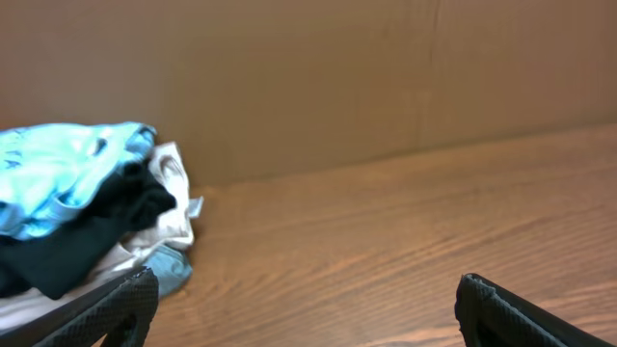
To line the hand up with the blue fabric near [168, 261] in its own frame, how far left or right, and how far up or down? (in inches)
6.6 inches left; 7.3 inches down

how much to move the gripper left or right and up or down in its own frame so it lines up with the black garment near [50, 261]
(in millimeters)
248 millimeters left; 135 millimeters down

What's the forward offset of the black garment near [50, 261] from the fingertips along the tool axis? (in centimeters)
roughly 15.9 centimeters

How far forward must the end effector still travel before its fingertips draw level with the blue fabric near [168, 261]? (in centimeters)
roughly 21.6 centimeters

